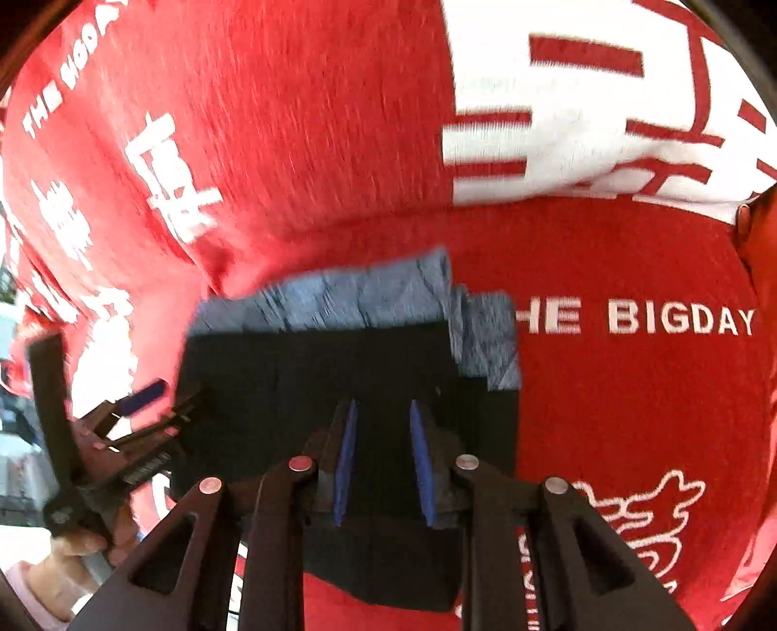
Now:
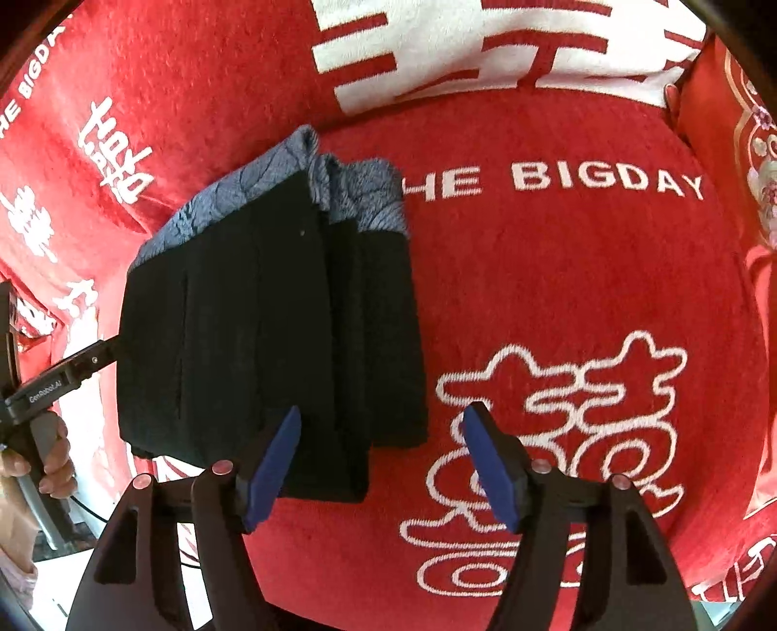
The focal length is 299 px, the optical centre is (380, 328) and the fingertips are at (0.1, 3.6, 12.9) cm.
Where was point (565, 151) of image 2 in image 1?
[653, 289]
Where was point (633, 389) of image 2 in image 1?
[658, 515]
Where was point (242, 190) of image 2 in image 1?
[359, 310]
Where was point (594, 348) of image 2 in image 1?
[639, 484]
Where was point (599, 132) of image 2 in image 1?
[681, 266]
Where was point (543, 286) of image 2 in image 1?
[614, 433]
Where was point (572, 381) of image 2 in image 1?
[617, 511]
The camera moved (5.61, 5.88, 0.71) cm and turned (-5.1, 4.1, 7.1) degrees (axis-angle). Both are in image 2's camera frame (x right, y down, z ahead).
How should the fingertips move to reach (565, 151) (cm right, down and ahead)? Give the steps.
Match in image 1: (653, 289)
Lens distortion: too large to triangulate
Depth by eye ≈ 15.3 cm
Right of the camera ≈ 13.2 cm
Down from the camera ≈ -12.6 cm
Offset = (right, down, depth) − fingertips = (13.2, -12.6, 15.3) − (0.1, 3.6, 12.9) = (13.1, -16.2, 2.4) cm
Between the fingers? no
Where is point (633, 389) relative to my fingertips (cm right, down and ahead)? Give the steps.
Match in image 1: (658, 515)
Lens distortion: too large to triangulate
Depth by eye ≈ 11.5 cm
Right of the camera ≈ 13.6 cm
Down from the camera ≈ 3.3 cm
Offset = (right, down, depth) − fingertips = (13.6, 3.3, 11.5) − (0.1, 3.6, 12.9) = (13.5, -0.3, -1.4) cm
Between the fingers? no
